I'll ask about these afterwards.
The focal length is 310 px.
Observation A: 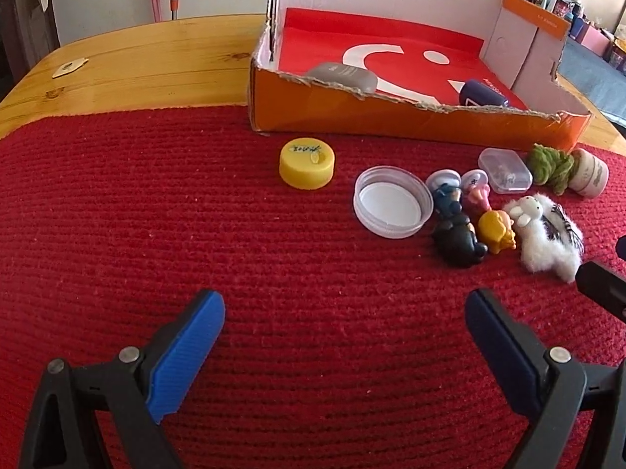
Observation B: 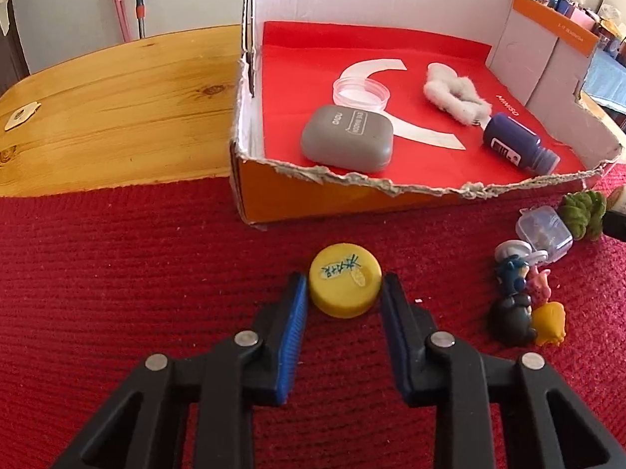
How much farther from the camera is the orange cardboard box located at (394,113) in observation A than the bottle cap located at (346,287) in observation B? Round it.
5 cm
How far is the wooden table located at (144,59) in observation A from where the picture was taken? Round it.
25 cm
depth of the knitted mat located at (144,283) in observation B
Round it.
11 cm
